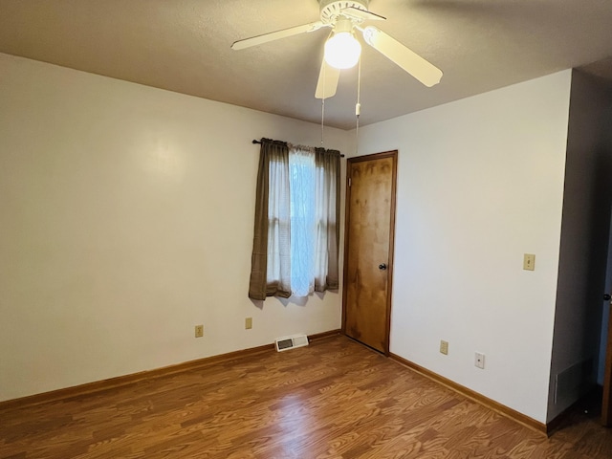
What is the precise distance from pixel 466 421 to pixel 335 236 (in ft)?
6.70

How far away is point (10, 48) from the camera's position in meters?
2.09

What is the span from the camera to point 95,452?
1.90m

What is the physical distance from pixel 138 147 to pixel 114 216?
582 mm

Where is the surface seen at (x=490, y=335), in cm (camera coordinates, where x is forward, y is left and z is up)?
(250, -140, -81)

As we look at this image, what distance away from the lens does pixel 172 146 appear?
2789mm

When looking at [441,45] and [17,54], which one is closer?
[441,45]

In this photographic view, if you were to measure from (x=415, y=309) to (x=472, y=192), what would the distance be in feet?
3.86

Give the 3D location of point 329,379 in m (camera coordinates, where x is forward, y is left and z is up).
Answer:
(2.84, -0.20, -1.30)

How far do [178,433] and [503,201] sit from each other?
2740 mm

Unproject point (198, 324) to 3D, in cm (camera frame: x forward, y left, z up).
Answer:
(299, 98, -87)

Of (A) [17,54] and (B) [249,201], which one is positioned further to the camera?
(B) [249,201]

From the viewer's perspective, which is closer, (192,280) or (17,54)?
(17,54)

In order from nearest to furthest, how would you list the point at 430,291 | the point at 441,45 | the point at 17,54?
the point at 441,45 → the point at 17,54 → the point at 430,291

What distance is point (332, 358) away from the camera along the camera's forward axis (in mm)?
3268

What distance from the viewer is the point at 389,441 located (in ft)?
6.81

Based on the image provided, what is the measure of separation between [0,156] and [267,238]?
2.04m

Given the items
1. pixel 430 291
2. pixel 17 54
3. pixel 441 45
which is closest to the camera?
pixel 441 45

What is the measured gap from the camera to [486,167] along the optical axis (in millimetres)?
2523

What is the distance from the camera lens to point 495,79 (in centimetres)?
228

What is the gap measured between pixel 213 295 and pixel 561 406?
2844mm

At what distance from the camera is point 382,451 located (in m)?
1.98

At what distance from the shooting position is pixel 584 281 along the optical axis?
7.94ft
